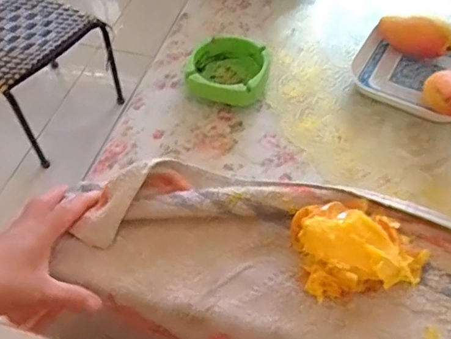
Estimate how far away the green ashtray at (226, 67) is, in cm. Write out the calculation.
Endpoints: (183, 71), (269, 71)
Real size ≈ 10.2 cm
Apparent size = 269 - 183 = 86 px
Focal length ≈ 480 px
Depth = focal length * real size / apparent size = 480 * 10.2 / 86 = 56.9 cm
